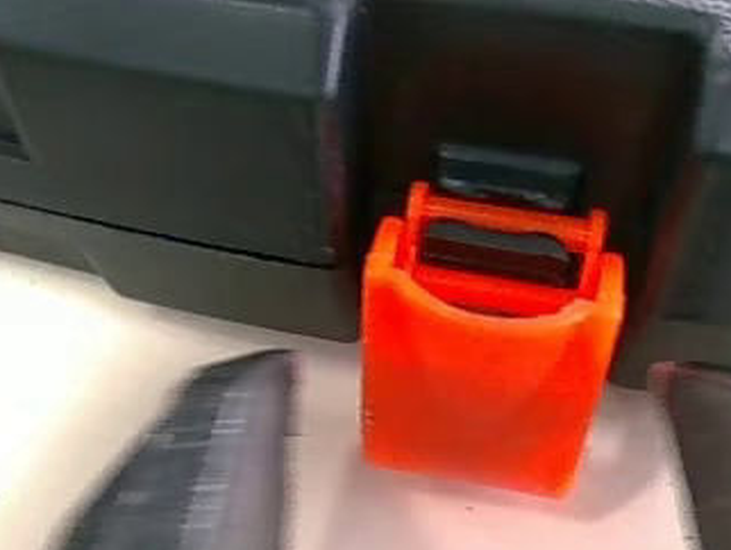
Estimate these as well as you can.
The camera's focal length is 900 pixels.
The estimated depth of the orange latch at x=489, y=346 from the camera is 9.9 centimetres.
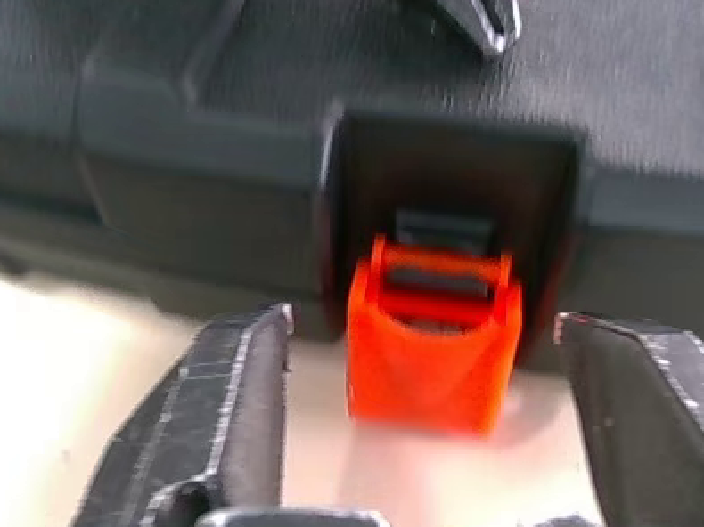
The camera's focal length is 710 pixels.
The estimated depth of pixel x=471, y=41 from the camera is 11.2 centimetres.
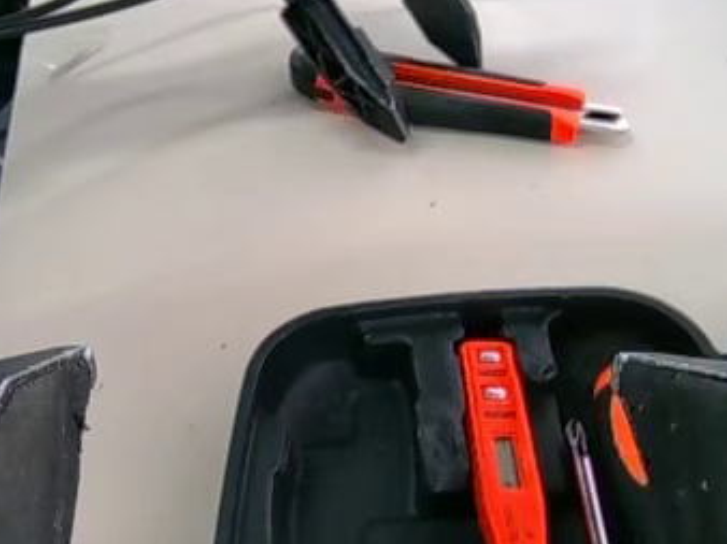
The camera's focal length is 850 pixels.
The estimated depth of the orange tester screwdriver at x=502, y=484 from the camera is 22.9 centimetres.
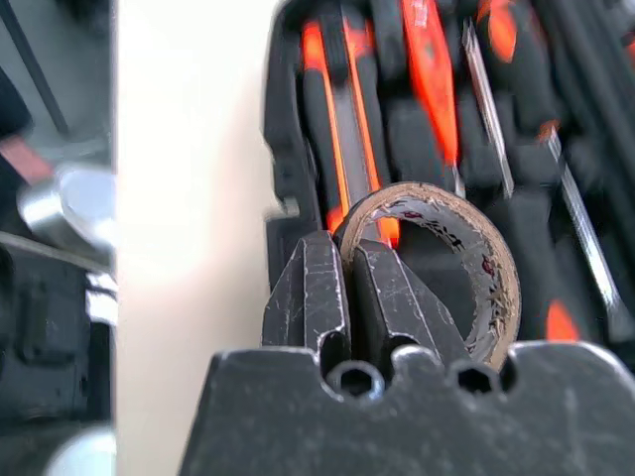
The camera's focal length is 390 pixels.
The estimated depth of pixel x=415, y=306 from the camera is 6.7 centimetres.
